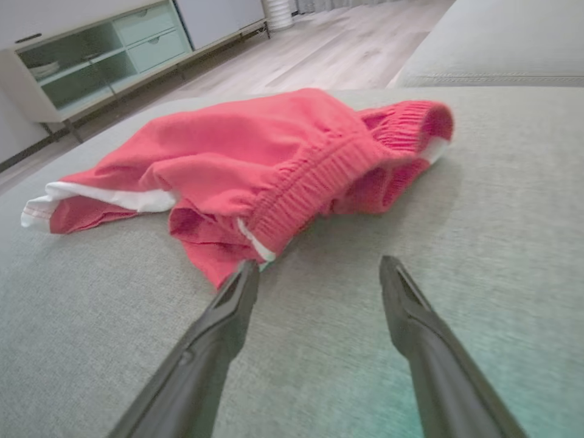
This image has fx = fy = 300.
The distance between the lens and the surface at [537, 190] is 159 mm.
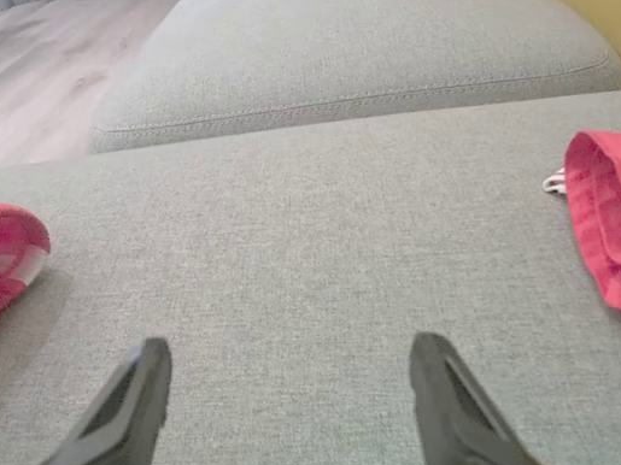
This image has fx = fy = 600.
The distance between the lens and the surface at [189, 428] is 190 mm.
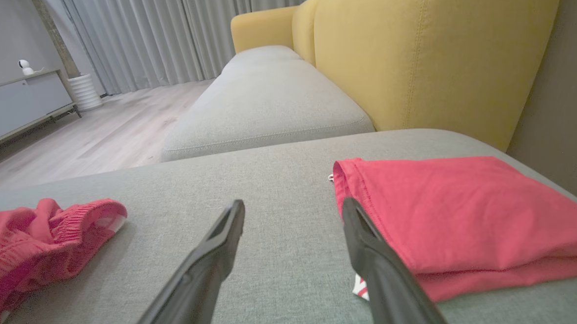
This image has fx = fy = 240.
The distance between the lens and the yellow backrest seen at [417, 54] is 486 mm.
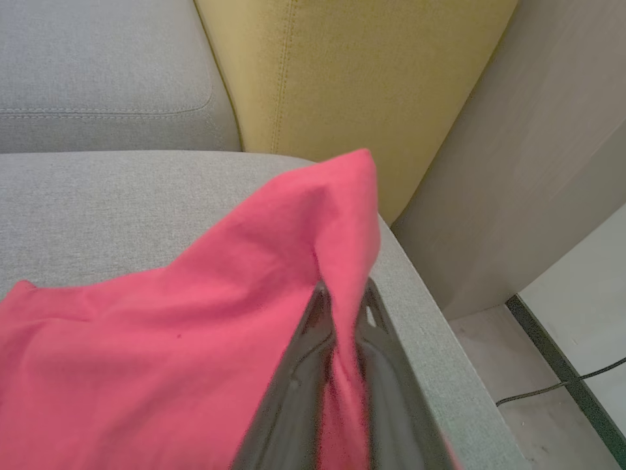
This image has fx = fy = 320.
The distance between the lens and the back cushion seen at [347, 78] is 376 mm.
